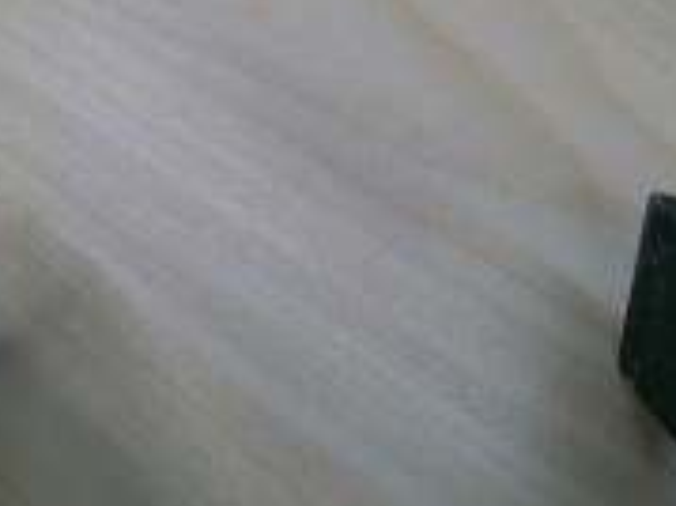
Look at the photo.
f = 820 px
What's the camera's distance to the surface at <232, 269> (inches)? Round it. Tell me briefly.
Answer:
In this image, the depth of the surface at <232, 269> is roughly 4in.
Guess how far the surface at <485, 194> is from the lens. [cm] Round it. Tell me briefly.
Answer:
The surface at <485, 194> appears at a camera distance of 12cm.
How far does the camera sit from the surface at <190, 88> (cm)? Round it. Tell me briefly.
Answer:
In this image, the depth of the surface at <190, 88> is roughly 12cm.
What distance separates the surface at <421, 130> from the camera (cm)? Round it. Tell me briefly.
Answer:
The z-distance from the camera to the surface at <421, 130> is 12cm.
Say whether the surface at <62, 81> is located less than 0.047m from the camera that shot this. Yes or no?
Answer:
No
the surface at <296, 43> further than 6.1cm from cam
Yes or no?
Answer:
Yes
